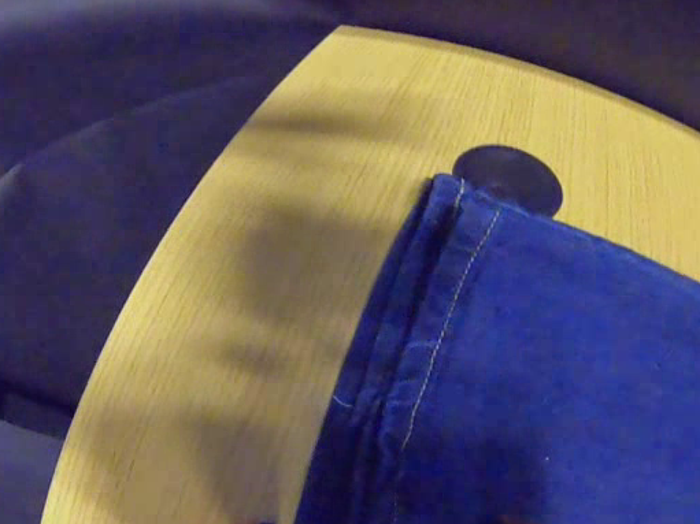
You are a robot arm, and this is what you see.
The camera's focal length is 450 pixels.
Operator: What's the camera's distance to the stitched cuffs at pixel 389,383? In inches, please. Round it.
Robot: 6 in.
Operator: Depth comparison between the spot at 356,17 and the spot at 351,282: which is farther?
Robot: The spot at 356,17.
Operator: distance from camera to the spot at 545,52? In inches, please. Round it.
Robot: 10 in.
Operator: In this photo, does the spot at 322,218 lie less than 20 in from the point the shot was taken from? (yes/no)
Robot: Yes.
Operator: what's the real distance the spot at 392,43 to the stitched cuffs at pixel 389,383
In inches, please. Round it.
Robot: 10 in.
Operator: Out of the spot at 332,140 and the spot at 392,43, which is closer in?
Robot: The spot at 332,140.
Operator: How far off is the spot at 577,229 from whoever took this picture? In inches, please. Round it.
Robot: 8 in.
